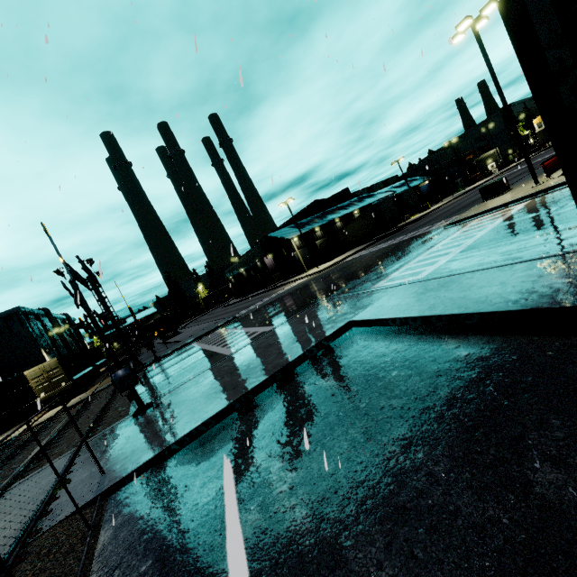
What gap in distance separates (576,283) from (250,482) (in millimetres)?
6131

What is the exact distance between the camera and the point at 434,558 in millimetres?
2510

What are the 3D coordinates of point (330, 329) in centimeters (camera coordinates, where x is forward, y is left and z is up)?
(888, -129, -126)

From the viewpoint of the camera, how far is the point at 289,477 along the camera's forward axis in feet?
13.9

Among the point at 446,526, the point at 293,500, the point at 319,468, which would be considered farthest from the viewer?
the point at 319,468

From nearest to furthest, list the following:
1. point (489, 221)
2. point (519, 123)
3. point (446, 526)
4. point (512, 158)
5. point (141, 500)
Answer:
point (446, 526)
point (141, 500)
point (489, 221)
point (512, 158)
point (519, 123)

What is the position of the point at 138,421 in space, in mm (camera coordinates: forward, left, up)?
(9180, 4776, -4231)

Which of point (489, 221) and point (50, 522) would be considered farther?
point (489, 221)

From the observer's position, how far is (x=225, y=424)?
7.09 metres

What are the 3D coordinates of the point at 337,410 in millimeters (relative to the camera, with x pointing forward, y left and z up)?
(5371, -915, -2274)

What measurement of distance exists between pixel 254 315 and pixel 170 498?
62.9 ft

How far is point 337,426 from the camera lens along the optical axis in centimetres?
491

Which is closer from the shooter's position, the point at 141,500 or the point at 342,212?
the point at 141,500

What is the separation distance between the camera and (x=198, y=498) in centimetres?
444

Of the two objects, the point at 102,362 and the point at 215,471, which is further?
the point at 102,362

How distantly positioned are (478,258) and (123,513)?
11.4m

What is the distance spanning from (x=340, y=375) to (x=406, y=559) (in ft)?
13.5

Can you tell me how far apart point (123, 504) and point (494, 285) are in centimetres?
843

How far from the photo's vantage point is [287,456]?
4785mm

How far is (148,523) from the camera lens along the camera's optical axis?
169 inches

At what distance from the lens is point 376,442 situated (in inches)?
163

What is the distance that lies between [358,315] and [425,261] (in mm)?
6027

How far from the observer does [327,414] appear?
5410 millimetres
